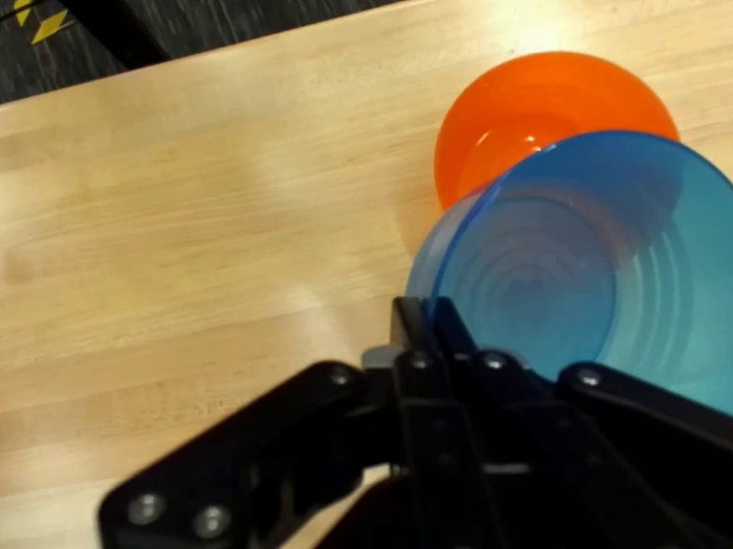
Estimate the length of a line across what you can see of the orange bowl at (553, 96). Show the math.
True span: about 11.2 cm
Edges: (436, 146), (645, 84)
Span in pixels = sqrt((645 - 436)^2 + (146 - 84)^2) = 218 px
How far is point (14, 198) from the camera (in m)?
0.377
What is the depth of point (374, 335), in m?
0.336
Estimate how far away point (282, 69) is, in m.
0.361
